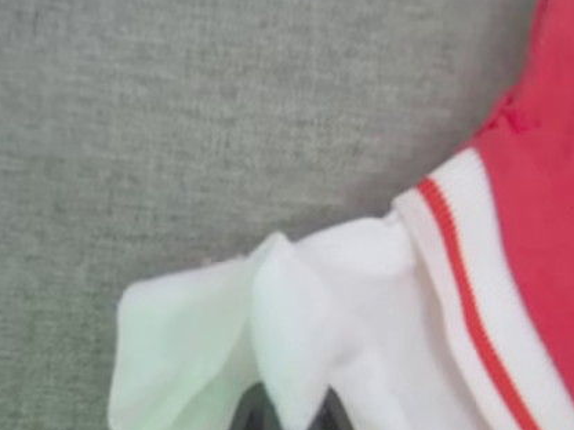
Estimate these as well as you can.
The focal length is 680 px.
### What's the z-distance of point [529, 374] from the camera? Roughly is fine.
Its depth is about 11 cm.

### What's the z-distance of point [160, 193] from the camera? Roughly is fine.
Its depth is about 12 cm.

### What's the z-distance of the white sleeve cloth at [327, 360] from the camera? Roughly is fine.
Its depth is about 9 cm.

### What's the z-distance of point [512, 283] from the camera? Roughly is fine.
Its depth is about 12 cm.

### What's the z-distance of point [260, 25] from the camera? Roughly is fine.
Its depth is about 13 cm.

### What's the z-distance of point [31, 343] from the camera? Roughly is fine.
Its depth is about 12 cm.

